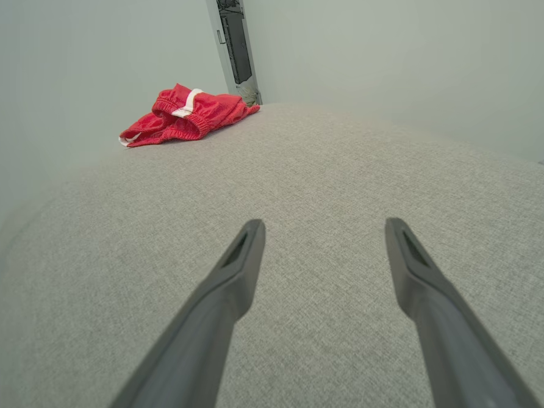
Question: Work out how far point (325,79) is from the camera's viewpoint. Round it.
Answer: From the lens, point (325,79) is about 0.89 meters away.

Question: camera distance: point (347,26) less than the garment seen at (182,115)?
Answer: no

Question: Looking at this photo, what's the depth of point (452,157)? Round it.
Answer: Seen from the camera, point (452,157) lies at a depth of 0.30 meters.

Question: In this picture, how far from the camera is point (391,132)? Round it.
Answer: The camera sees point (391,132) at a depth of 0.39 meters.

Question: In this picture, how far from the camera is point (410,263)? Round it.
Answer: Point (410,263) is at a depth of 0.08 meters.

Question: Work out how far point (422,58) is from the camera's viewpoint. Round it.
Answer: The camera is separated from point (422,58) by 0.62 meters.

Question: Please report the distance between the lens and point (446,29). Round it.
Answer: The range from the camera to point (446,29) is 0.56 meters.

